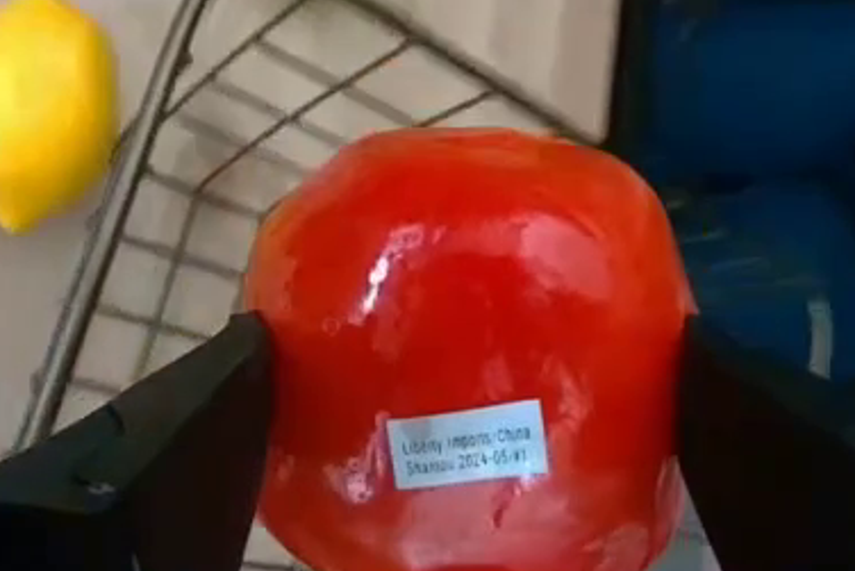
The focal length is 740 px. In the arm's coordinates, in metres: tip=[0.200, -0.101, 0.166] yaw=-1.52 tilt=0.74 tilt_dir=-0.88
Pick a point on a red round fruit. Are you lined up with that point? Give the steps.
Red round fruit: pixel (465, 358)
Spot straight below the gripper: (450, 345)
Offset right in the picture ~ -0.006 m, ignoring height (the point only appears right of the landing spot because of the viewpoint)
Offset up in the picture ~ -0.001 m
Picture right, in the arm's axes = (cos(yaw), sin(yaw)) = (cos(-1.52), sin(-1.52)) = (0.051, -0.999)
Picture up, in the arm's axes = (-sin(yaw), cos(yaw)) = (0.999, 0.051)
Move = offset right * picture right + offset up * picture up = -0.006 * (0.051, -0.999) + (-0.001) * (0.999, 0.051) = (-0.001, 0.006) m
Target = tip + move = (0.200, -0.101) + (-0.001, 0.006) = (0.199, -0.095) m
Length of the move = sqrt((-0.001)**2 + 0.006**2) = 0.006 m
Lined up (within 0.02 m)? 0.006 < 0.02, so yes
